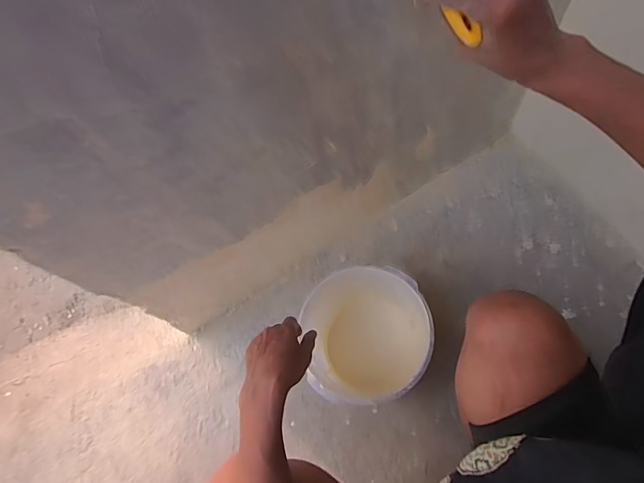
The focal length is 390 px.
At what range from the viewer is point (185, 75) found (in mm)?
374

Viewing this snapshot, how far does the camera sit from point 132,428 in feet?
2.73

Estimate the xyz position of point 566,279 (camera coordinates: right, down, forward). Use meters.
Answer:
(0.496, 0.078, 0.762)

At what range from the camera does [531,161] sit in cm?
85.8

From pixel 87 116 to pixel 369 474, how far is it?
70.7 cm

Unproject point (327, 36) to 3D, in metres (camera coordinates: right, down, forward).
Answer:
(0.007, -0.228, 0.432)

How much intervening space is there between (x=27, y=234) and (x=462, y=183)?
0.80m

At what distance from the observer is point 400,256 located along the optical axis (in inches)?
33.67

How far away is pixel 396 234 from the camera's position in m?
0.87

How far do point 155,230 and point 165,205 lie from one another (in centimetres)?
5.2

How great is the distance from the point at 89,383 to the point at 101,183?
67.3 cm

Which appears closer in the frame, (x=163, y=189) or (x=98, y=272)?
(x=163, y=189)

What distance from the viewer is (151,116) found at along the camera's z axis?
391 mm

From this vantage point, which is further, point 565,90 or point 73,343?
point 73,343

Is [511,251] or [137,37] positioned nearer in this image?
[137,37]

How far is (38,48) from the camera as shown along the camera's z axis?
0.30m

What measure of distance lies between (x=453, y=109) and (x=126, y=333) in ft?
2.90

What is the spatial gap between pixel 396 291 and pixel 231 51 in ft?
1.65

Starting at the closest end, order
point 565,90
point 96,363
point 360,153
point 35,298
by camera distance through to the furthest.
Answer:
point 565,90 < point 360,153 < point 96,363 < point 35,298

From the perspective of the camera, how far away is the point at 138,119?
38.5 centimetres

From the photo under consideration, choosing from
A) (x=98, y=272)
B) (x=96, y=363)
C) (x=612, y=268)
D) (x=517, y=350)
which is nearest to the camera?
(x=517, y=350)

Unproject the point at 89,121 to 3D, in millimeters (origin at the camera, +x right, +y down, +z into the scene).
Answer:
(-207, -108, 360)

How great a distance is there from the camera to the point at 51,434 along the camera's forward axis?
2.855 ft
